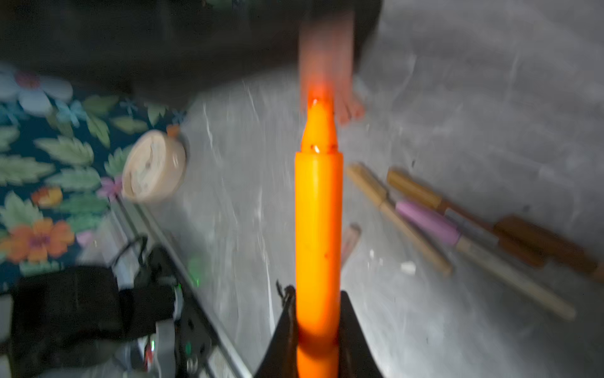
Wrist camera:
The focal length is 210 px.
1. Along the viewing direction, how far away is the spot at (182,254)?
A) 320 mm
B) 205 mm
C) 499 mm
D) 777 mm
A
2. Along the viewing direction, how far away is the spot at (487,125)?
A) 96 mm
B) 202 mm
B
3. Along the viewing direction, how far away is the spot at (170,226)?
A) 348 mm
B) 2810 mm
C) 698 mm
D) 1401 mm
A
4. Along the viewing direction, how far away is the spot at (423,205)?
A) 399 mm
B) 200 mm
B
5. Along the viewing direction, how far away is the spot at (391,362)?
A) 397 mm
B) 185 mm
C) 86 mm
B
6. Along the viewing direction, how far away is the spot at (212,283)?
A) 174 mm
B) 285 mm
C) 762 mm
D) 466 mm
B
